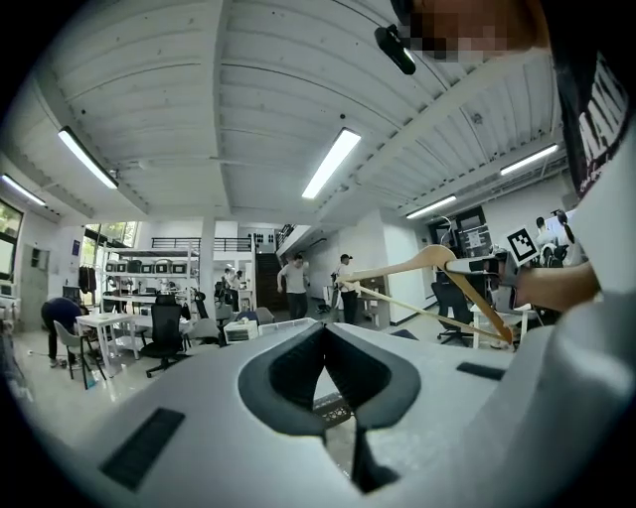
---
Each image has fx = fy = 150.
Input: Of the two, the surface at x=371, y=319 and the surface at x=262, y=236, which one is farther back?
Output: the surface at x=262, y=236
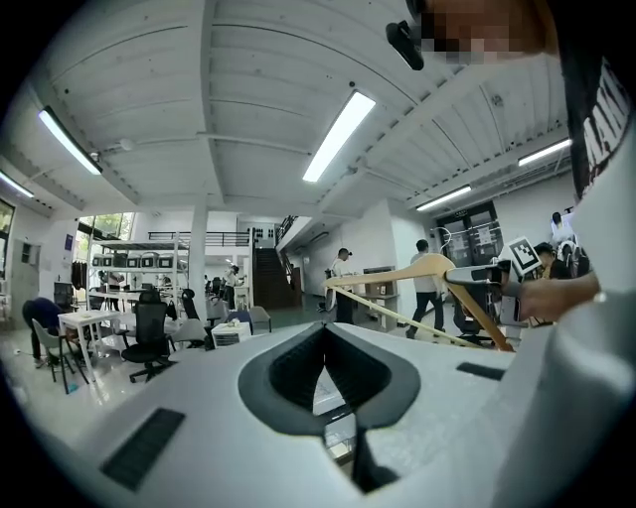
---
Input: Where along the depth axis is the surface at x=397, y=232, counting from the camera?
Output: 10.0 ft
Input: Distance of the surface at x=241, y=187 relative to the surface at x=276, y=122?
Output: 4.8 ft
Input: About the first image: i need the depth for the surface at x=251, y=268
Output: 15.2 ft
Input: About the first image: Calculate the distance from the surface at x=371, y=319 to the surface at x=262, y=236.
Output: 16.3 ft
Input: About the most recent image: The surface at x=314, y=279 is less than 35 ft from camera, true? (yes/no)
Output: yes
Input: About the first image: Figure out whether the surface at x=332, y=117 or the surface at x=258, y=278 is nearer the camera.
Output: the surface at x=332, y=117
